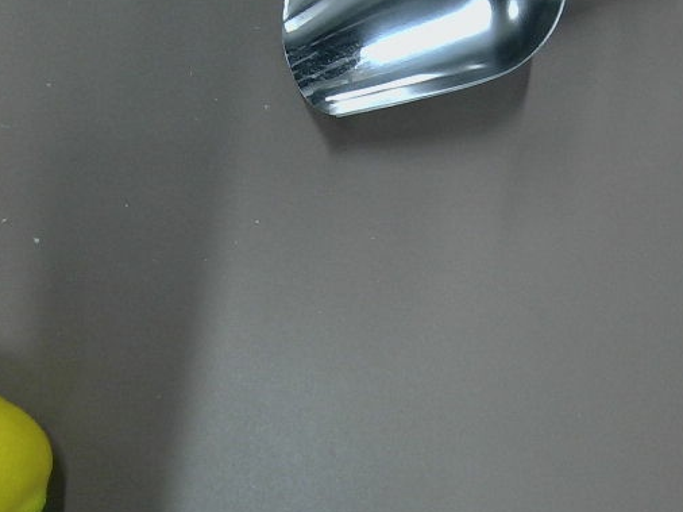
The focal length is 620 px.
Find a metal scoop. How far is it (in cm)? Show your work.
Location: (404, 18)
Edge pixels: (284, 26), (554, 26)
Size in the image = 554 - 284 = 270 px
Physical size ≈ 13.8 cm
Depth = focal length × physical size / size in the image = 620 × 13.8 / 270 = 31.7 cm
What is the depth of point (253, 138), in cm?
34.4
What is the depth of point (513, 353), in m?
0.363
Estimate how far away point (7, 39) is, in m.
0.331
